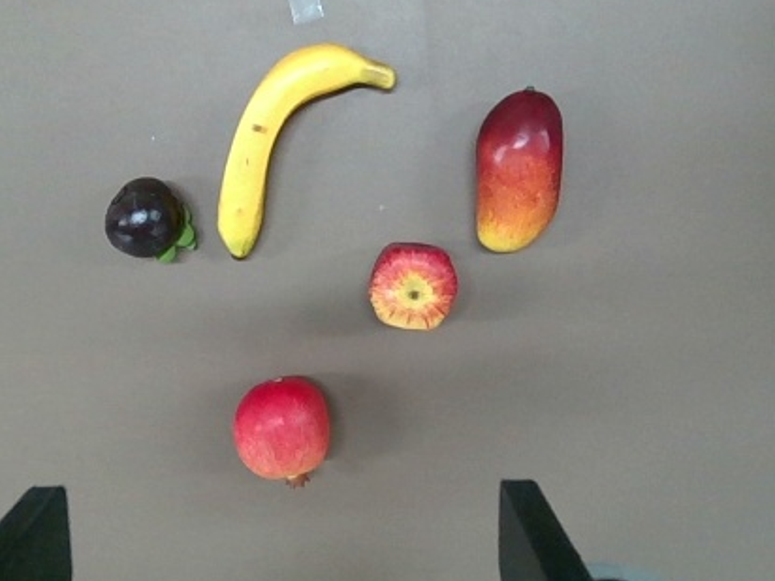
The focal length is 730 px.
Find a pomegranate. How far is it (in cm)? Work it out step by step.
Pixel: (281, 423)
Opposite edges: (282, 378), (282, 478)
Size in pixels = 478 - 378 = 100 px
Actual size ~ 7.5 cm
Distance = focal length * actual size / size in pixels = 730 * 7.5 / 100 = 54.8 cm
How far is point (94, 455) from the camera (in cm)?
63.3
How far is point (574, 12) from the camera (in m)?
0.553
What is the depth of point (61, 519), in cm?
14.6
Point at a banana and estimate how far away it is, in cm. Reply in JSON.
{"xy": [318, 70], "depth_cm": 54.2}
